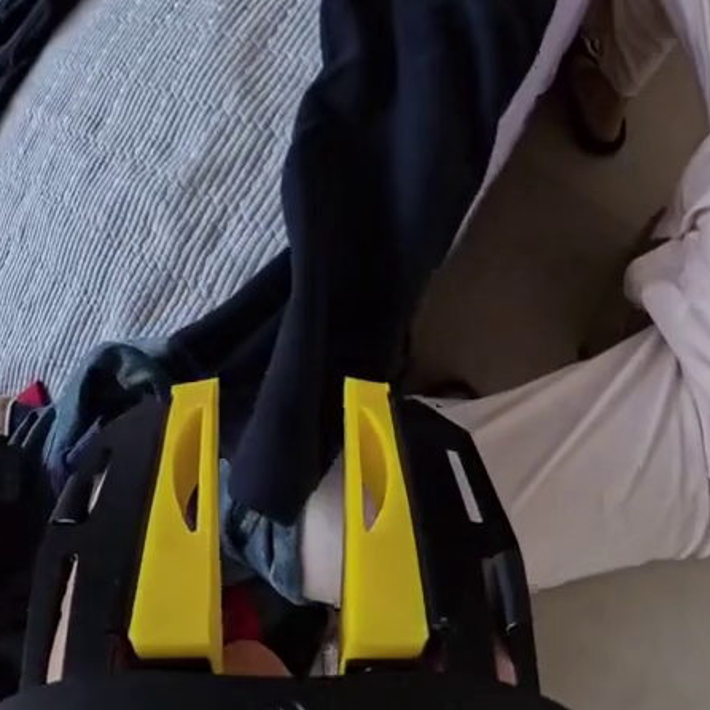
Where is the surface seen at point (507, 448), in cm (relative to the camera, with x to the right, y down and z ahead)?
(11.2, 6.6, 31.5)

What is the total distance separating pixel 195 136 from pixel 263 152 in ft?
0.247

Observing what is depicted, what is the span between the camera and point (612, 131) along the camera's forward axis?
0.684 meters

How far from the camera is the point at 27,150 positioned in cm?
43.6

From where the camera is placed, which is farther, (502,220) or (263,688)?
(502,220)

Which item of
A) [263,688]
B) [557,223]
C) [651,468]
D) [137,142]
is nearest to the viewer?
[263,688]

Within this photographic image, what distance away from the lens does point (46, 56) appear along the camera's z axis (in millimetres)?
435

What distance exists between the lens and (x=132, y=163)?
0.388 m

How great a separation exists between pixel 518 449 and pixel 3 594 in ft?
1.430

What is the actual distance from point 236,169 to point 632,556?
46.2 centimetres

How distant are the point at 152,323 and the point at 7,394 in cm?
25.9

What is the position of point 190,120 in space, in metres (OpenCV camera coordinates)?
(-0.149, -0.225, 0.373)

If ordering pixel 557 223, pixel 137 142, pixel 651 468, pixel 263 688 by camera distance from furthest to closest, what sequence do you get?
pixel 557 223
pixel 137 142
pixel 651 468
pixel 263 688

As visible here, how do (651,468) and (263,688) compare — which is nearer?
(263,688)

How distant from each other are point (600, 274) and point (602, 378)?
537mm

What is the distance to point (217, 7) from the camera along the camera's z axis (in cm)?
36.3

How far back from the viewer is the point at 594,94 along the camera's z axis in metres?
0.630

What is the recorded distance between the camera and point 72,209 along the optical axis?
406 millimetres

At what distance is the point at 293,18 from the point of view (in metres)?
0.349

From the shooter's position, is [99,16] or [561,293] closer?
[99,16]

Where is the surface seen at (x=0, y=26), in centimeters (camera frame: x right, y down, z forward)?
(-50.0, -50.4, 42.1)

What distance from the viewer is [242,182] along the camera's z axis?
361 mm

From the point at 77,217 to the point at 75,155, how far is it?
80 millimetres
